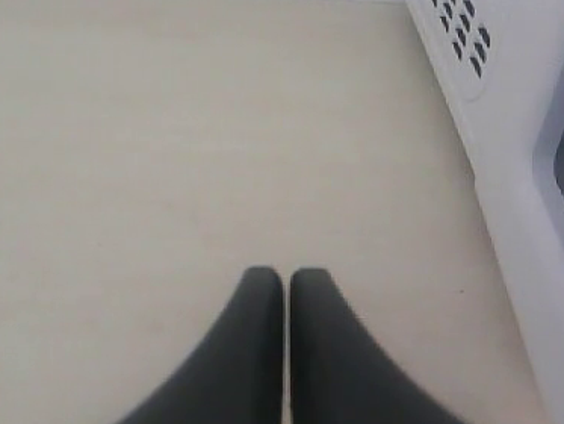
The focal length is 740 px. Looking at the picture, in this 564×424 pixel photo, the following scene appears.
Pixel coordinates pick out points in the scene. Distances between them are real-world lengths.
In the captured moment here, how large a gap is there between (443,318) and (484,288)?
3.4 centimetres

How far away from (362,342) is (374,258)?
316 millimetres

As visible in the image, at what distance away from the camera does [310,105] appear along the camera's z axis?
1.716 feet

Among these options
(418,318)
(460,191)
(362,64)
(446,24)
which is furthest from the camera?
(362,64)

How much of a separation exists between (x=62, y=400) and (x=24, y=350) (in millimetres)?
34

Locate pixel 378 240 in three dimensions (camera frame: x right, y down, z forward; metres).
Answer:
(0.054, 0.015, 0.415)

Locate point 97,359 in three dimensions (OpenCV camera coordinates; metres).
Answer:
(-0.081, 0.065, 0.338)

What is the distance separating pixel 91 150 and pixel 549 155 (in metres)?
0.267

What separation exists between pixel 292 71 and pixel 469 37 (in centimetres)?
14.3

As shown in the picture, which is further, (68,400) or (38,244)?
(38,244)

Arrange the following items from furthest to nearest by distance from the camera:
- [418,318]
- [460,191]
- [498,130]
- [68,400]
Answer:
[460,191]
[498,130]
[418,318]
[68,400]

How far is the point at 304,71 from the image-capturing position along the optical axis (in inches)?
22.06

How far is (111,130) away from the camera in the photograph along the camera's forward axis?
0.478m

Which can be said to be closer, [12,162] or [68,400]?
[68,400]

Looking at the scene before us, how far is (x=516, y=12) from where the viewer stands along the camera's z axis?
0.388 m

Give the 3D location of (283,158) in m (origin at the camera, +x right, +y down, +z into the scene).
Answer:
(0.001, -0.034, 0.469)

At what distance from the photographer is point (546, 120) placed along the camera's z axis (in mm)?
346

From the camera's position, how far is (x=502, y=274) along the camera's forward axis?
38.9 cm

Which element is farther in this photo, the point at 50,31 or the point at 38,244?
the point at 50,31

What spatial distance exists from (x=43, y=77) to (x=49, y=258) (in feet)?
0.621

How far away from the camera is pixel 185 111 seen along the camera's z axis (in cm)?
50.3

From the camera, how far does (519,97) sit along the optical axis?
37.9cm

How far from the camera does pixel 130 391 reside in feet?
1.071
